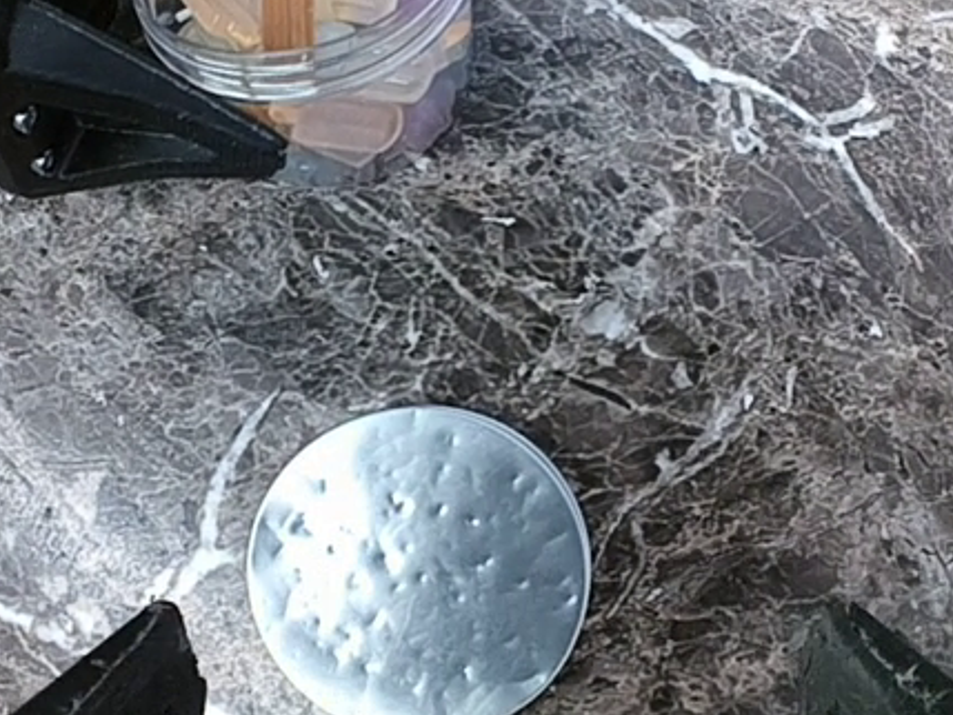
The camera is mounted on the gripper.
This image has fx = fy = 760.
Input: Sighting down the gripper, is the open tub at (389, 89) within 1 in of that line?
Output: no
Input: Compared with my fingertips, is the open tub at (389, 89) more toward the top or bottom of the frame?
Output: top
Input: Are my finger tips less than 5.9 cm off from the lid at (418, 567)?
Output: no
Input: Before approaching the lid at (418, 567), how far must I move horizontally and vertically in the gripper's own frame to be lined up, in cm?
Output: left 1.9 cm, down 4.9 cm
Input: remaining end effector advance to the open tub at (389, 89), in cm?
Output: 11.4 cm
